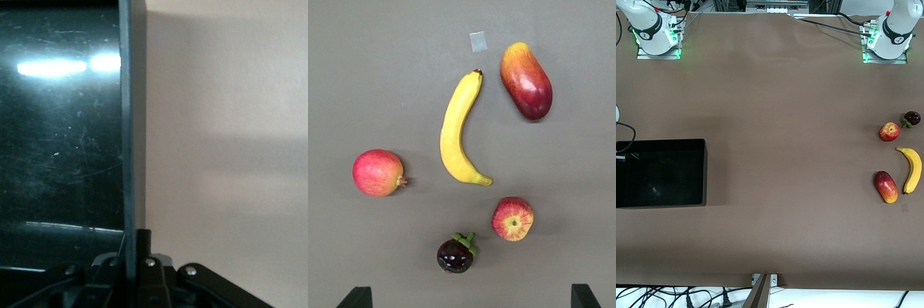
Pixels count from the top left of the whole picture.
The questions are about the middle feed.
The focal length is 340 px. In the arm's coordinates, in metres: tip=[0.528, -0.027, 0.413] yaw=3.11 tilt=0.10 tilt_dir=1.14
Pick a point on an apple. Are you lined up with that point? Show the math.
Apple: at (512, 218)
Where the gripper would land: (498, 158)
Offset right in the image: about 0.023 m
Offset up in the image: about -0.086 m
Image right, in the arm's axes = (cos(yaw), sin(yaw)) = (cos(3.11), sin(3.11)) = (-1.000, 0.032)
Image up, in the arm's axes = (-sin(yaw), cos(yaw)) = (-0.032, -1.000)
Move = offset right * image right + offset up * image up = 0.023 * (-1.000, 0.032) + (-0.086) * (-0.032, -1.000) = (-0.020, 0.087) m
Target = tip + move = (0.528, -0.027) + (-0.020, 0.087) = (0.508, 0.060) m
Length of the move = sqrt((-0.020)^2 + 0.087^2) = 0.089 m
Lined up (within 0.02 m)? 0.089 >= 0.02, so no
